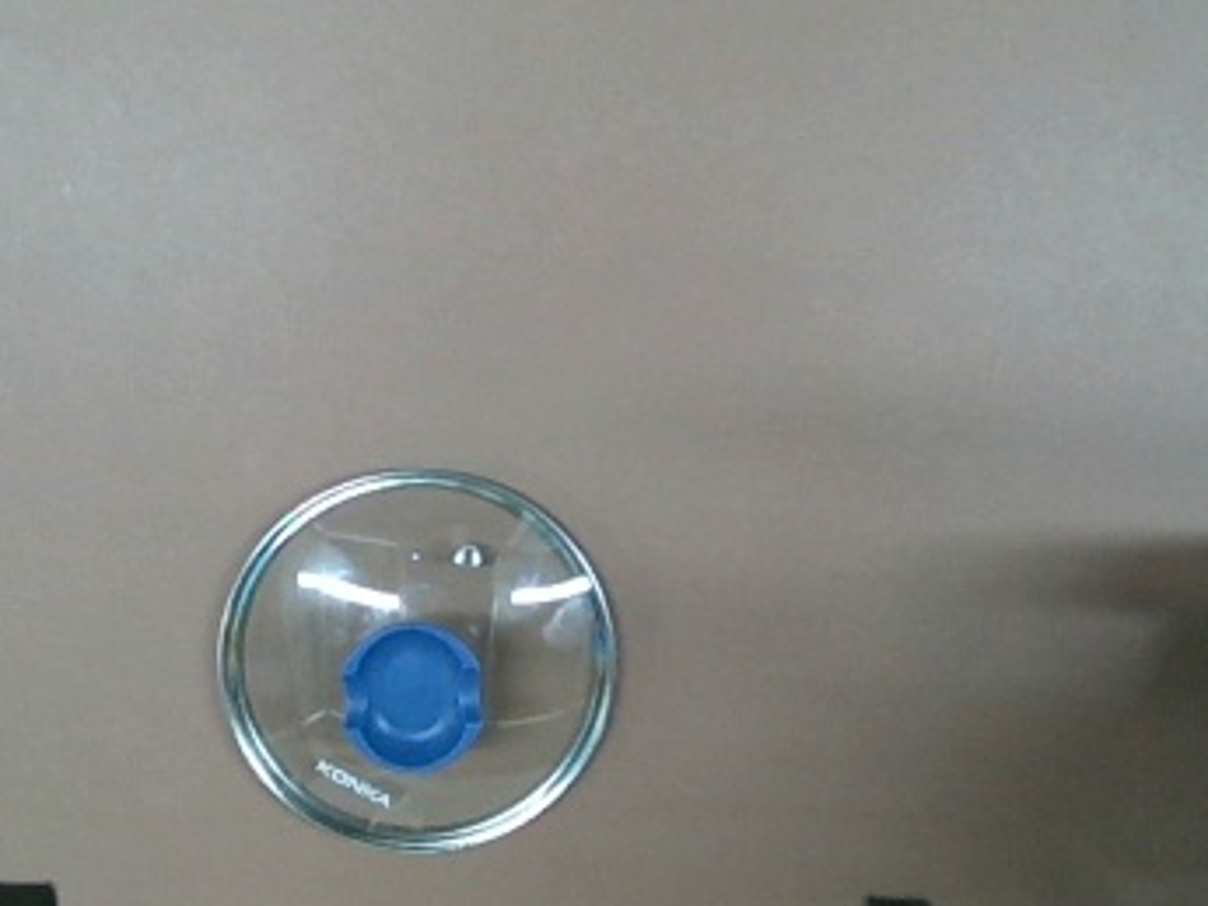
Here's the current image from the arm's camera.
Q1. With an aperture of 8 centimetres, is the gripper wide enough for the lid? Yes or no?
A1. No

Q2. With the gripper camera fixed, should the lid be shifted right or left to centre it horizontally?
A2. right

